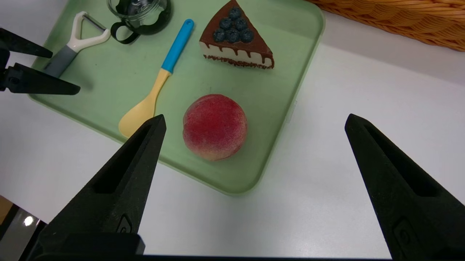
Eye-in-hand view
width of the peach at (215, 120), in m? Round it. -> about 0.07 metres
